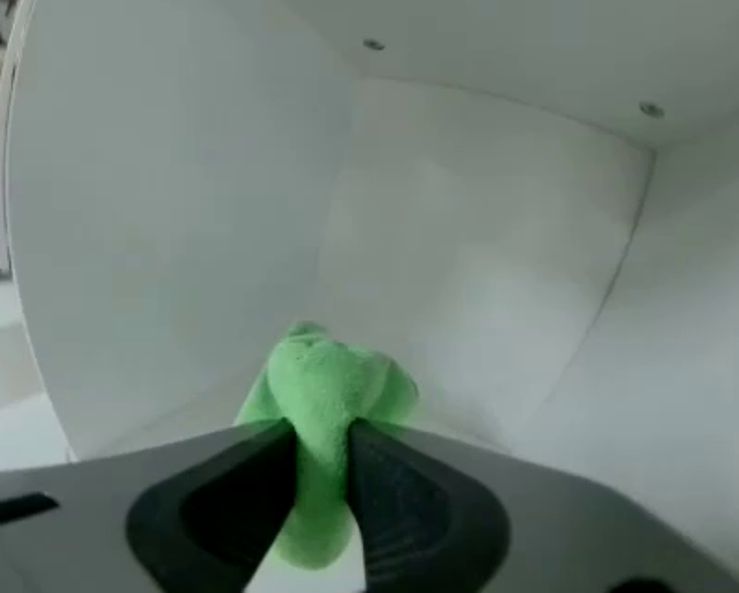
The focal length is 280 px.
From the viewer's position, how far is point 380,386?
119mm

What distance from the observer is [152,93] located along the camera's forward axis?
84mm

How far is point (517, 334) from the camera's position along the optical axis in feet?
0.753

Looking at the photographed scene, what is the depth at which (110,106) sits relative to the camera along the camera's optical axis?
0.070 meters

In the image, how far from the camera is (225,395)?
0.212 meters

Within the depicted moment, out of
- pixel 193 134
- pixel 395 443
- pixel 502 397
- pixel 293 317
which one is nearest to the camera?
pixel 395 443

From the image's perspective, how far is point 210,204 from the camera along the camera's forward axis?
0.143 metres

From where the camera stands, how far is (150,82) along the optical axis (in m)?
0.080

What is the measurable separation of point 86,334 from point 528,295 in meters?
0.298

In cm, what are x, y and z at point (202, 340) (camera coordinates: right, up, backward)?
(-12.2, -3.4, -18.2)

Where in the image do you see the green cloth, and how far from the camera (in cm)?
[325, 399], 10.5 cm

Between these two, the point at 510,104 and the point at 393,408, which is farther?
the point at 510,104

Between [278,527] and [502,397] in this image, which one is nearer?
[278,527]

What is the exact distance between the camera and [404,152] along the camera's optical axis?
226mm

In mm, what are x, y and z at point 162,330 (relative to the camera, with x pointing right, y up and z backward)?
(-128, -23, -145)

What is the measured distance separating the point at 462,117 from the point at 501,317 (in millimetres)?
166

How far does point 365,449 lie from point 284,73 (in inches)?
8.21

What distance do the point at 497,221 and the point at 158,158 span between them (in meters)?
0.232
